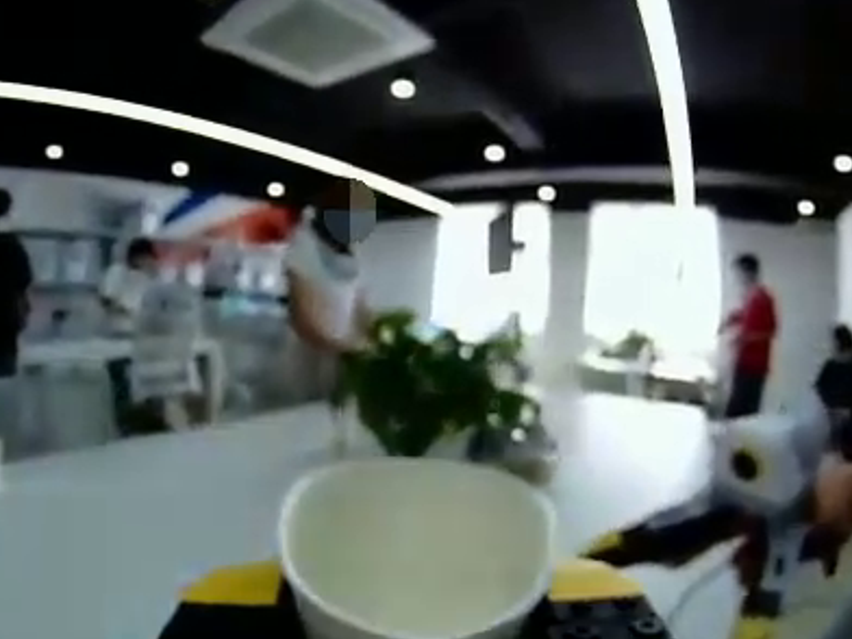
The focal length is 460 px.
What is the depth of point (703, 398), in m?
2.833
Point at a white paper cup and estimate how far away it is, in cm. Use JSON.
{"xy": [418, 559], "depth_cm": 12.6}
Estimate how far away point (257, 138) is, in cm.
350.4
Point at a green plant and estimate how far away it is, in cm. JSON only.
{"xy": [422, 390], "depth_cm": 74.9}
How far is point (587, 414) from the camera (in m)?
1.498
